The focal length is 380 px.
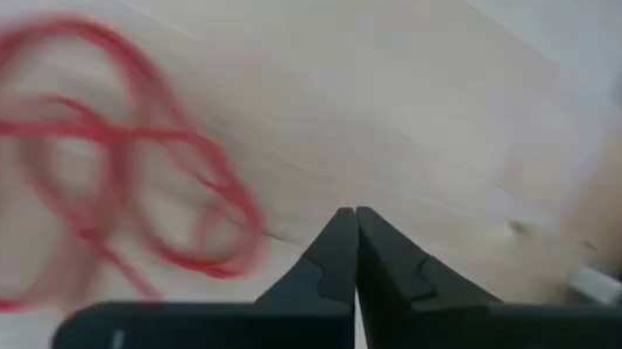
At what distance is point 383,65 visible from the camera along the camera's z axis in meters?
0.12

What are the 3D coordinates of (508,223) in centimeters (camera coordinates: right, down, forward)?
(7.5, 1.9, 14.3)

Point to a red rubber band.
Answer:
(84,156)

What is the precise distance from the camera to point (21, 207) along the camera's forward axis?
0.11m

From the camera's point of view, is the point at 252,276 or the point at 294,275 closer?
the point at 294,275

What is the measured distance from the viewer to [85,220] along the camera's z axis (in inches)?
4.43

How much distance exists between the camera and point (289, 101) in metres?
0.12

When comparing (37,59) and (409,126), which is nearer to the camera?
(37,59)

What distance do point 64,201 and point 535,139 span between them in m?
0.16

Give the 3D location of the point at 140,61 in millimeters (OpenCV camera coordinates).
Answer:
(-47, -32, 105)

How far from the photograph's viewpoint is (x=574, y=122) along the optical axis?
0.453 feet

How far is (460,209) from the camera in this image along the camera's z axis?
137 millimetres

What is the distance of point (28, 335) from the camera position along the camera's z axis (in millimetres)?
117

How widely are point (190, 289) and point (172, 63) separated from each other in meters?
0.07

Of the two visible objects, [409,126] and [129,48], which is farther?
[409,126]

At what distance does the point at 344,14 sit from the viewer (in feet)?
0.37

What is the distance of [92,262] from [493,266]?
14.1 centimetres
